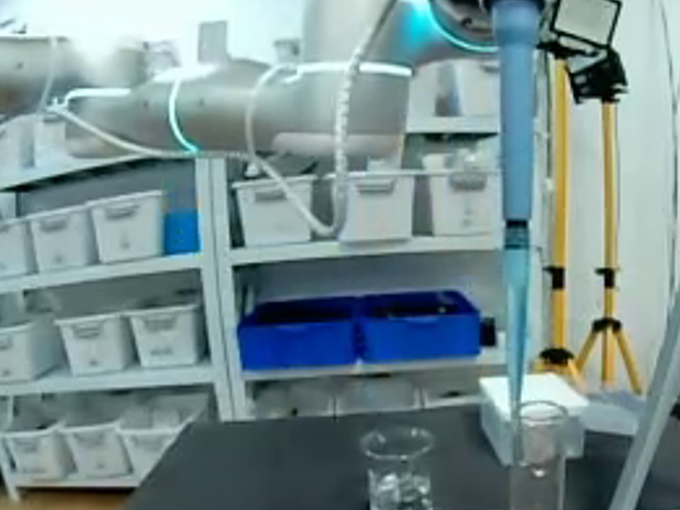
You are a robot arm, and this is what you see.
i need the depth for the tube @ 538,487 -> Approximately 0.18 meters.
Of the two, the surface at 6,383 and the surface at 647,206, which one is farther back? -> The surface at 647,206.
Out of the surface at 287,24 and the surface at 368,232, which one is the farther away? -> The surface at 287,24.
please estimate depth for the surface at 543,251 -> Approximately 1.87 meters.
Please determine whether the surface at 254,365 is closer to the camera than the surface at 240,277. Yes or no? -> Yes.
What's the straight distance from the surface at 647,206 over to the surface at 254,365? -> Approximately 1.90 meters.
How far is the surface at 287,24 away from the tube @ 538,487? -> Approximately 2.51 meters.
